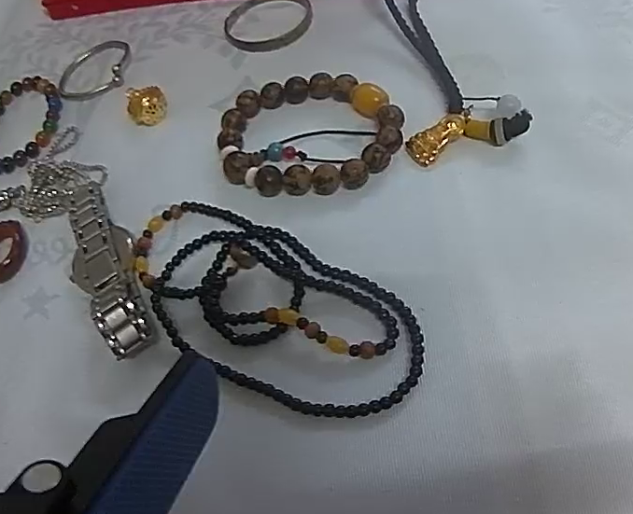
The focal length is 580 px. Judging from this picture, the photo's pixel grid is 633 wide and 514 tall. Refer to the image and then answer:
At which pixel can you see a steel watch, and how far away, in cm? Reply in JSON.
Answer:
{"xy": [109, 274], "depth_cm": 21.5}

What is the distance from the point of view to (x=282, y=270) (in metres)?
0.207

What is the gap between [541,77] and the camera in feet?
0.786

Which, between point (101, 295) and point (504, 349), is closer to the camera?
point (504, 349)

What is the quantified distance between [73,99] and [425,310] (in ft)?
0.728

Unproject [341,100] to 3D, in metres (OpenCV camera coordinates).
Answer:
(0.010, -0.070, 0.251)

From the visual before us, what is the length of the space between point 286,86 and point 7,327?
0.539 ft

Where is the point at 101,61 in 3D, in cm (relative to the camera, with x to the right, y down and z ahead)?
(-12.9, -10.7, 30.2)

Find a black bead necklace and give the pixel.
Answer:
(291,312)

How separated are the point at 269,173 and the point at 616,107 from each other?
15.5 centimetres

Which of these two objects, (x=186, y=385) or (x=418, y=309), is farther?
(x=418, y=309)

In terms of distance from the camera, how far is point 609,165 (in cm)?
20.8

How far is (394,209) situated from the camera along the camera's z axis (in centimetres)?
21.6

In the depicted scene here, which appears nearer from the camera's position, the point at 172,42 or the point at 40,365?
the point at 40,365

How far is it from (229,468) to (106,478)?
106 millimetres

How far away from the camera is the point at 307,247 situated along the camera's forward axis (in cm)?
21.4

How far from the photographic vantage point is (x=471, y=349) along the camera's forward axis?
0.596 feet

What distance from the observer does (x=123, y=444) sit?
8.4 cm

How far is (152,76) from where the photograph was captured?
11.20 inches

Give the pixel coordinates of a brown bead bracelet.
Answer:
(310, 134)
